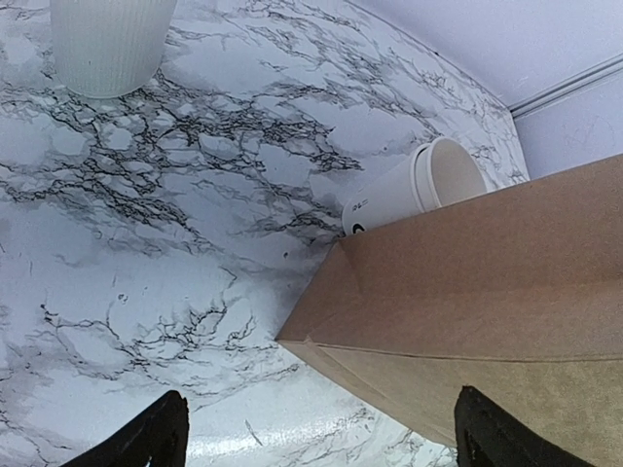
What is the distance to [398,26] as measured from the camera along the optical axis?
0.51 meters

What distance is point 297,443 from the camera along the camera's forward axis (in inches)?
10.09

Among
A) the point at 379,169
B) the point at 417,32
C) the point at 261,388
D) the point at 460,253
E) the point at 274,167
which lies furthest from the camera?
the point at 417,32

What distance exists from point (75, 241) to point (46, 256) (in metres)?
0.03

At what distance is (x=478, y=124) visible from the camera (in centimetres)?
57.8

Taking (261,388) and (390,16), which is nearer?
(261,388)

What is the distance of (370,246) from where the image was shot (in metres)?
0.26

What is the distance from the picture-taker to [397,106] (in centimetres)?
43.5

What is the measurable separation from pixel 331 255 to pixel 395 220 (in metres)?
0.07

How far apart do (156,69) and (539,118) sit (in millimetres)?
904

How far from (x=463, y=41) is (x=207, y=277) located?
2.187 ft

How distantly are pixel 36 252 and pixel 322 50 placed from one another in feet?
1.28

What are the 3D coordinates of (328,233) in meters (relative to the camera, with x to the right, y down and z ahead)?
(0.011, -0.007, 0.322)

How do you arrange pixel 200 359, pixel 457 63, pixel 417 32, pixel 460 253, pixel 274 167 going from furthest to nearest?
pixel 457 63, pixel 417 32, pixel 274 167, pixel 200 359, pixel 460 253

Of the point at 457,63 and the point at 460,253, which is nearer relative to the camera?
the point at 460,253

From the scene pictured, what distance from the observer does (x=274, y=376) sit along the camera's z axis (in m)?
0.26

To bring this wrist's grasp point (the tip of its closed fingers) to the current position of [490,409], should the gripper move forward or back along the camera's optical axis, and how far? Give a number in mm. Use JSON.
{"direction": "back", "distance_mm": 20}

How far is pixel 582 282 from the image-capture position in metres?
0.10

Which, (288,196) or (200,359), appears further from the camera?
(288,196)

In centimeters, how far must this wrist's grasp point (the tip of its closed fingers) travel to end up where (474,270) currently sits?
11.2

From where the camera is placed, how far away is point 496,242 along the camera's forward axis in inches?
6.13

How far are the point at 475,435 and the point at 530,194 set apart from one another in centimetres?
12.8

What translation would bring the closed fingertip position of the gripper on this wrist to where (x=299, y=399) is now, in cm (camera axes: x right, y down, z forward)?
(-1.7, 8.8, 17.5)

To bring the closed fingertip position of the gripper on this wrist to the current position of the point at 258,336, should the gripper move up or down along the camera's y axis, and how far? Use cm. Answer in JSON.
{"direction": "down", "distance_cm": 2.7}

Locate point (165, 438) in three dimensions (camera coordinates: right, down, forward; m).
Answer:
(-0.044, 0.058, 0.077)

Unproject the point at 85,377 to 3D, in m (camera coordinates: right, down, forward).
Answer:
(-0.168, 0.100, 0.183)

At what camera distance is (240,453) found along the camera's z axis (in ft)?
0.75
